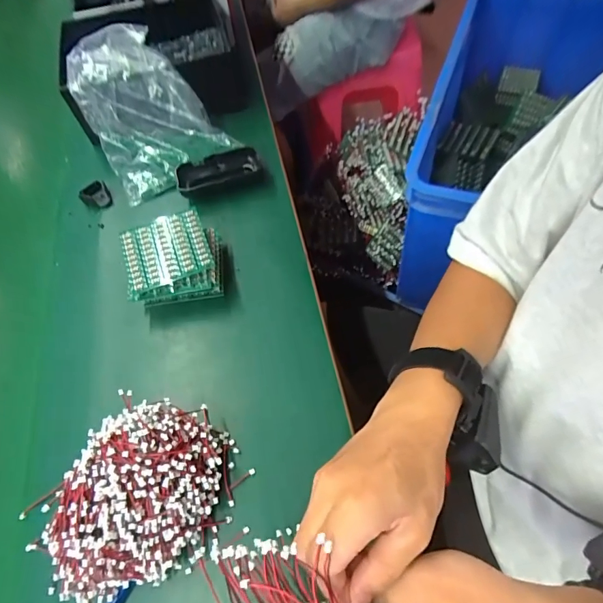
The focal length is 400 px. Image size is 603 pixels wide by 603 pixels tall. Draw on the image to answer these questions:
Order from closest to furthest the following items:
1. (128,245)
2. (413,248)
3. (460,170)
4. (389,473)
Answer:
(389,473) → (128,245) → (413,248) → (460,170)

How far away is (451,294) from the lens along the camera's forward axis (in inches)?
14.43

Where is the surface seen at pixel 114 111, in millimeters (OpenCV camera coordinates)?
(-245, -249, 535)

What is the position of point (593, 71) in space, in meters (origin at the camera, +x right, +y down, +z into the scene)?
(0.629, -0.496, 0.875)

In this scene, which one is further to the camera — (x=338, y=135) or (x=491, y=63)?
(x=338, y=135)

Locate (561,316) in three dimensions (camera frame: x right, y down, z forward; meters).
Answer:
(0.188, 0.011, 0.287)

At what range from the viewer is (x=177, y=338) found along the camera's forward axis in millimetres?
425

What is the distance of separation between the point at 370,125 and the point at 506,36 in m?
0.320

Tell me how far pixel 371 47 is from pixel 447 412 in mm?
1140

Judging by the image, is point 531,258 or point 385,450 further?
point 531,258

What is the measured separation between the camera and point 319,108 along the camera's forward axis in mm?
1179

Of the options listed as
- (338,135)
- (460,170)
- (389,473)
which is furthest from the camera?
(338,135)

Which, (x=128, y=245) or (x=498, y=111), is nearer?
(x=128, y=245)

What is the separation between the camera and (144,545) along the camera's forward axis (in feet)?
0.977

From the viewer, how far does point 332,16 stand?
1006 millimetres

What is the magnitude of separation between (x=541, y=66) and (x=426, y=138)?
50.4 centimetres

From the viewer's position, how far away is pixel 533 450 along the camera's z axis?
35.4 centimetres

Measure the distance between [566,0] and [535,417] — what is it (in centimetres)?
94.9

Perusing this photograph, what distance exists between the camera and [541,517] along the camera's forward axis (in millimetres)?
393

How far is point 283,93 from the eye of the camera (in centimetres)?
108.4

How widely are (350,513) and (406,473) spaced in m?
0.041

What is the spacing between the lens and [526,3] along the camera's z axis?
84.1 centimetres

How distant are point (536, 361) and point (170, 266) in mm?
350
